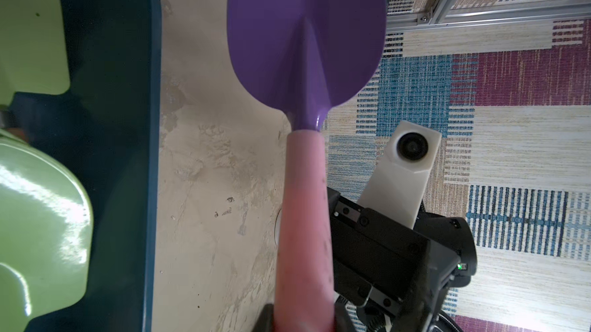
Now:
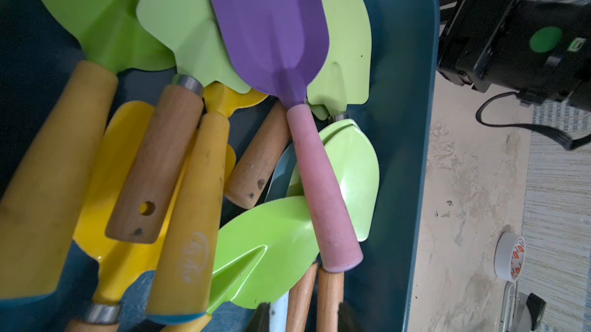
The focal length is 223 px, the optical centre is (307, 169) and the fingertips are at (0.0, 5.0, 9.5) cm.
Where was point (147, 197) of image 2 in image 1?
out of view
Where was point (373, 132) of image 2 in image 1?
[89, 139]
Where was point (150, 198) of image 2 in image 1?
out of view
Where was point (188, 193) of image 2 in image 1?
out of view
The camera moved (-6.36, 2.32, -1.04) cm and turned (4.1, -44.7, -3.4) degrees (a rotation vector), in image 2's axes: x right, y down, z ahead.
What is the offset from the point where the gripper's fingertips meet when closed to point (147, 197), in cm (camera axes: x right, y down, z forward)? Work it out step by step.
Match in image 1: out of view, so can't triangulate
Estimated depth ≈ 11.2 cm
Right of the camera = (x - centre x) · depth / focal length = (147 - 307) · 11.2 / 223 = -8.0 cm
Down from the camera = (y - centre y) · depth / focal length = (197 - 169) · 11.2 / 223 = 1.4 cm
From the fingertips = (right, down, depth) - fingertips = (-8.0, 1.4, 11.2) - (0.0, 5.0, 9.5) = (-8.0, -3.6, 1.7) cm
Would the fingertips close on that exact spot? no
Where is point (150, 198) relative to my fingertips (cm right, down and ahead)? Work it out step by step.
Match in image 1: out of view, so can't triangulate
Estimated depth ≈ 11.3 cm
Right of the camera = (x - centre x) · depth / focal length = (150 - 307) · 11.3 / 223 = -8.0 cm
Down from the camera = (y - centre y) · depth / focal length = (198 - 169) · 11.3 / 223 = 1.5 cm
From the fingertips = (right, down, depth) - fingertips = (-8.0, 1.5, 11.3) - (0.0, 5.0, 9.5) = (-8.0, -3.5, 1.8) cm
Would the fingertips close on that exact spot? no
